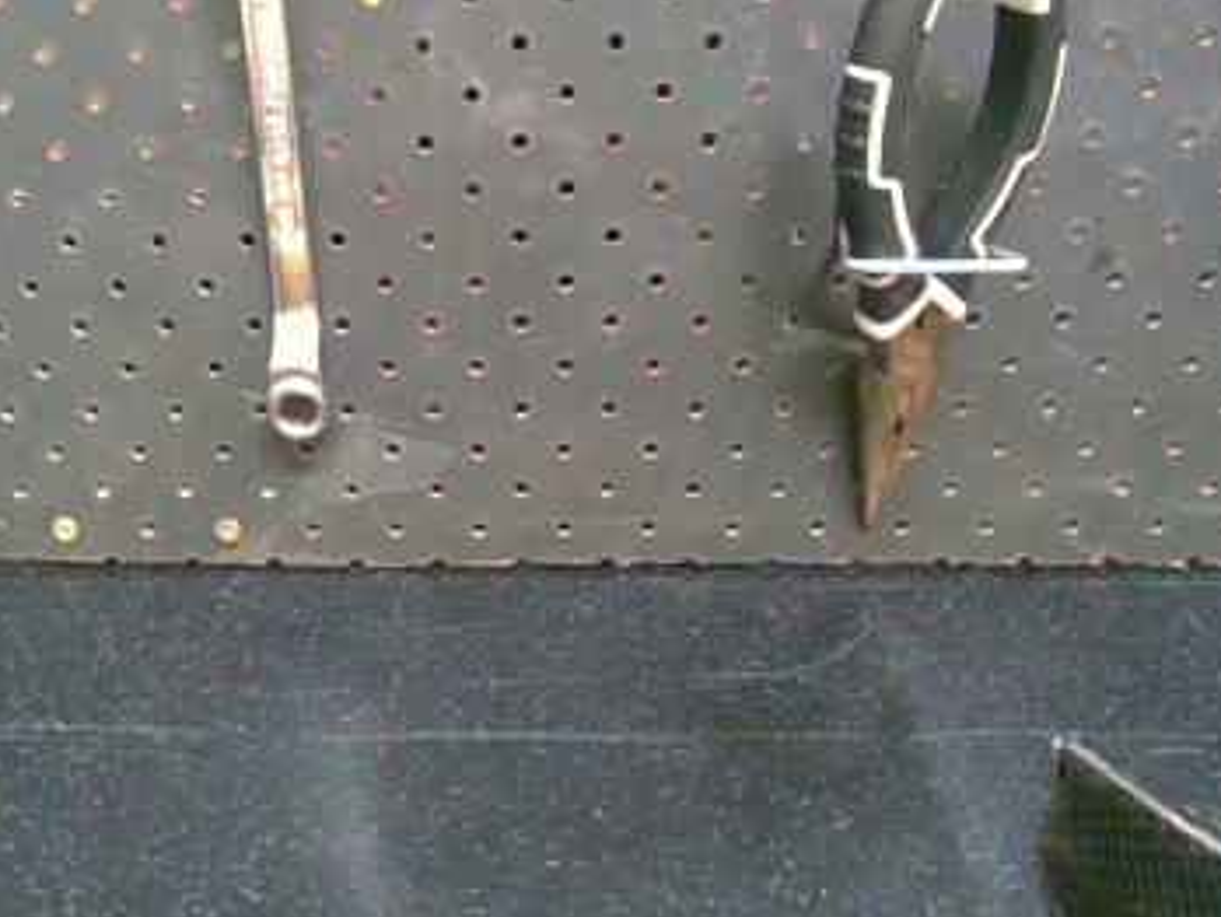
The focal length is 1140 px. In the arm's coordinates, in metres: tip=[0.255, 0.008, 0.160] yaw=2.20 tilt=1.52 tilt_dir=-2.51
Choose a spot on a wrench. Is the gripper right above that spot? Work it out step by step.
Wrench: pixel (274, 103)
Where the gripper would land: below the picture
Gap right in the picture ≈ -0.067 m
Gap up in the picture ≈ 0.236 m
Picture right, in the arm's axes = (cos(yaw), sin(yaw)) = (cos(2.20), sin(2.20)) = (-0.589, 0.808)
Picture up, in the arm's axes = (-sin(yaw), cos(yaw)) = (-0.808, -0.589)
Move = gap right × picture right + gap up × picture up = -0.067 × (-0.589, 0.808) + 0.236 × (-0.808, -0.589) = (-0.151, -0.193) m
Goal = tip + move = (0.255, 0.008) + (-0.151, -0.193) = (0.104, -0.185) m
Distance to move = √((-0.151)² + (-0.193)²) = 0.245 m
Lined up (within 0.02 m)? 0.245 ≥ 0.02, so no
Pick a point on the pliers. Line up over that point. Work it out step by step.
Pliers: pixel (1005, 113)
Where the gripper would land: below the picture
Gap right in the picture ≈ 0.121 m
Gap up in the picture ≈ 0.222 m
Picture right, in the arm's axes = (cos(yaw), sin(yaw)) = (cos(2.20), sin(2.20)) = (-0.589, 0.808)
Picture up, in the arm's axes = (-sin(yaw), cos(yaw)) = (-0.808, -0.589)
Move = gap right × picture right + gap up × picture up = 0.121 × (-0.589, 0.808) + 0.222 × (-0.808, -0.589) = (-0.251, -0.033) m
Goal = tip + move = (0.255, 0.008) + (-0.251, -0.033) = (0.004, -0.025) m
Distance to move = √((-0.251)² + (-0.033)²) = 0.253 m
Lined up before moving (within 0.02 m)? 0.253 ≥ 0.02, so no
